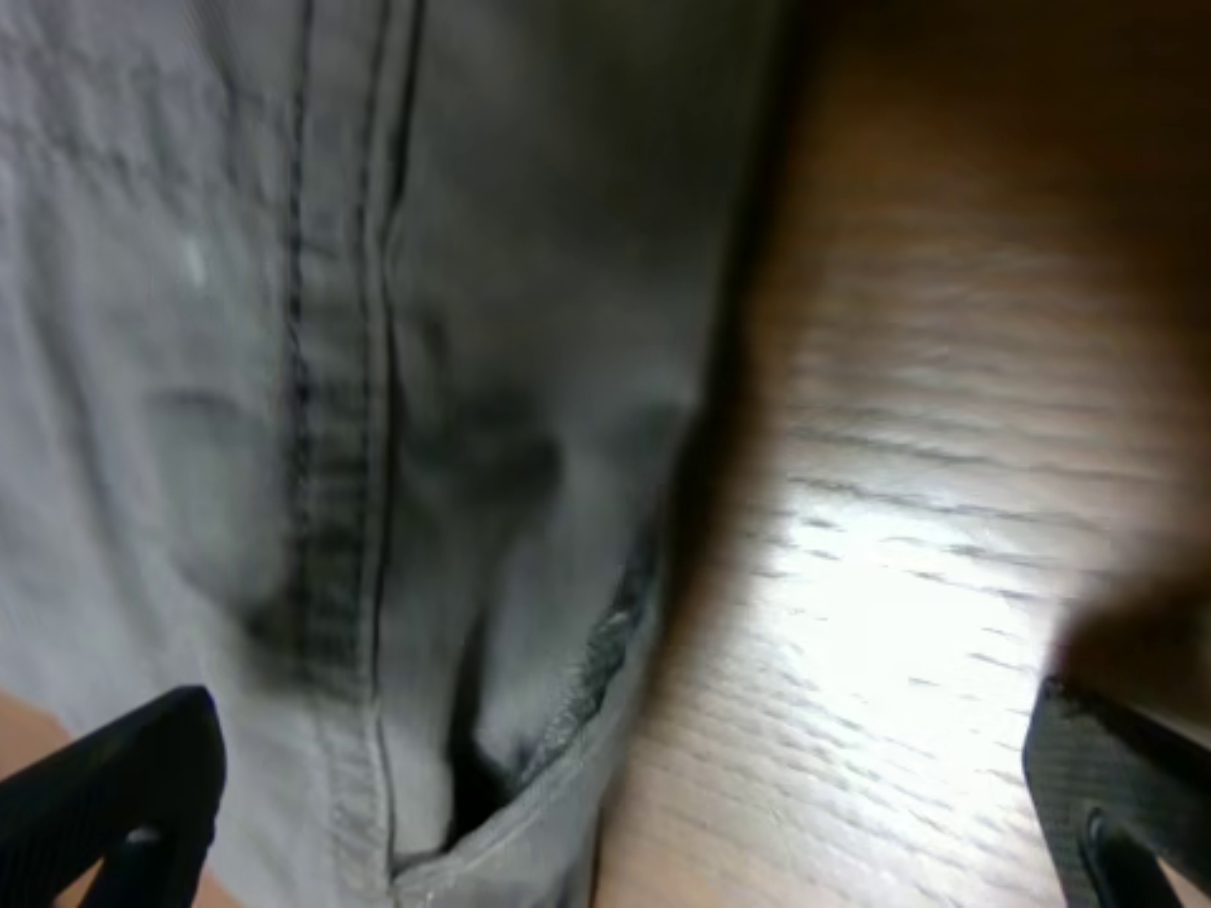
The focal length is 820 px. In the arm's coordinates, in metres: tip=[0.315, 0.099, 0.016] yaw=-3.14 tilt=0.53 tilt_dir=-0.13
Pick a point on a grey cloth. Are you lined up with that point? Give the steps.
Grey cloth: pixel (276, 256)
Going straight down, the gripper lands at: (728, 620)
Error right in the picture: about -0.083 m
Error up in the picture: about 0.048 m
Picture right, in the arm's axes = (cos(yaw), sin(yaw)) = (cos(-3.14), sin(-3.14)) = (-1.000, -0.002)
Picture up, in the arm's axes = (-sin(yaw), cos(yaw)) = (0.002, -1.000)
Move = error right * picture right + error up * picture up = -0.083 * (-1.000, -0.002) + 0.048 * (0.002, -1.000) = (0.083, -0.048) m
New position = tip + move = (0.315, 0.099) + (0.083, -0.048) = (0.398, 0.051) m
Length of the move = sqrt(0.083^2 + (-0.048)^2) = 0.096 m
Lined up (within 0.02 m)? 0.096 >= 0.02, so no
